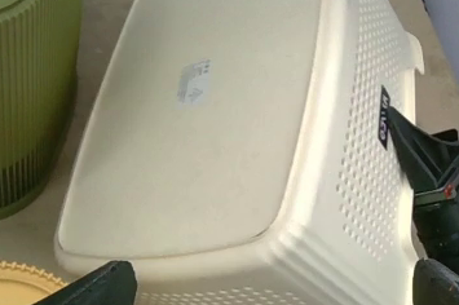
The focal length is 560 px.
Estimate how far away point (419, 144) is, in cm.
50.5
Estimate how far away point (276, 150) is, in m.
0.376
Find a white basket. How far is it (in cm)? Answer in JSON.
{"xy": [241, 190], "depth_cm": 37.4}
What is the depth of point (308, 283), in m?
0.373
